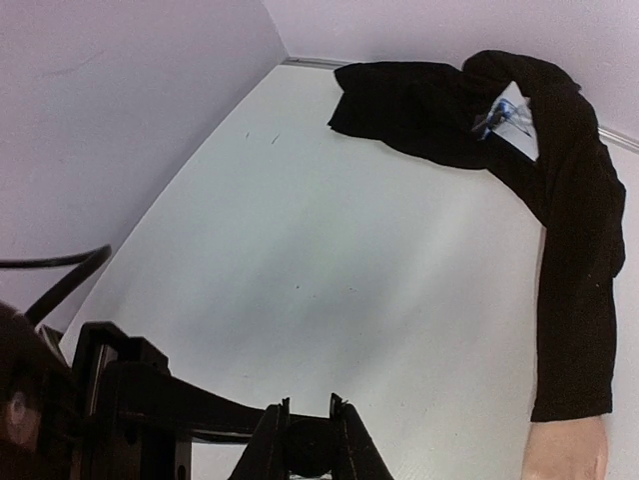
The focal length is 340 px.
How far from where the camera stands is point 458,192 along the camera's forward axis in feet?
1.26

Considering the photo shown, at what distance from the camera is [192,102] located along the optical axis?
1.877ft

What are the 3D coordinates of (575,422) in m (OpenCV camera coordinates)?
(0.218, 0.150, 0.199)

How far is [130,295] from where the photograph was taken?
1.566 feet

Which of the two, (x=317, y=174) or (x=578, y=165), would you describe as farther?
(x=317, y=174)

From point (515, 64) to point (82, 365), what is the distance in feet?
1.64

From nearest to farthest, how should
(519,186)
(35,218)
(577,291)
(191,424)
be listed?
(191,424)
(577,291)
(519,186)
(35,218)

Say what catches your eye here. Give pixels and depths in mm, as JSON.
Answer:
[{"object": "white label", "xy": [504, 118], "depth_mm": 346}, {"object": "sleeve", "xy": [574, 300], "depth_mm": 236}]

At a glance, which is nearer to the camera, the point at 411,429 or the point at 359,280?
the point at 411,429

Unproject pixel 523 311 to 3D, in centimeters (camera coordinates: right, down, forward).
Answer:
(21.1, 7.0, 29.4)

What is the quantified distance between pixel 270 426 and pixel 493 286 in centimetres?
31.0

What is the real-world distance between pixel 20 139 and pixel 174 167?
29.1 cm

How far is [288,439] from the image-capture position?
0.08 meters

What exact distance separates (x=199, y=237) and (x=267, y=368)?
0.23 meters

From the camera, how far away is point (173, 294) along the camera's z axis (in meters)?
0.45

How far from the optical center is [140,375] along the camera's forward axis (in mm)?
108

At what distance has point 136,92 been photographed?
18.89 inches

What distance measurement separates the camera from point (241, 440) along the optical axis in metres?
0.11
